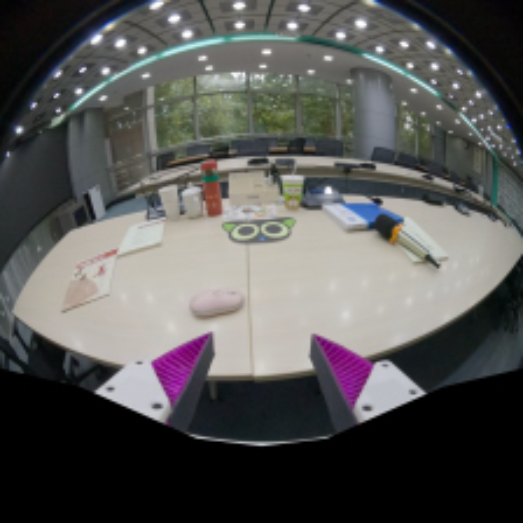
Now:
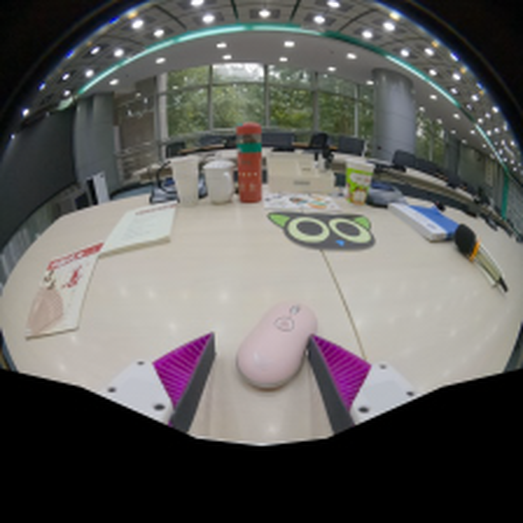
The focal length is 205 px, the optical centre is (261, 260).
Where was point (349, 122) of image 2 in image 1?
[334, 121]
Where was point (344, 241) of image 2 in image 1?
[264, 237]
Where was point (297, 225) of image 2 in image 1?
[239, 229]
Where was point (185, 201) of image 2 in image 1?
[171, 217]
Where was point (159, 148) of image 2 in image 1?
[150, 159]
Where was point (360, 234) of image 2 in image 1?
[280, 231]
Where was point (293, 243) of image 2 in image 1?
[231, 242]
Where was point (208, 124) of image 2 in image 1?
[195, 133]
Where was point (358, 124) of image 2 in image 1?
[342, 123]
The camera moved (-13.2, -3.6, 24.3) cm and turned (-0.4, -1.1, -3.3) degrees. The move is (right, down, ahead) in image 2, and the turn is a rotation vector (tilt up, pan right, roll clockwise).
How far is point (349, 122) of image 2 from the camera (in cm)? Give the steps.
Same point in image 1: (334, 121)
Lens distortion: too large to triangulate
Depth ≈ 426.3 cm
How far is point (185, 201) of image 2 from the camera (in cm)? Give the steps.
Same point in image 1: (171, 217)
Lens distortion: too large to triangulate
Depth ≈ 52.8 cm
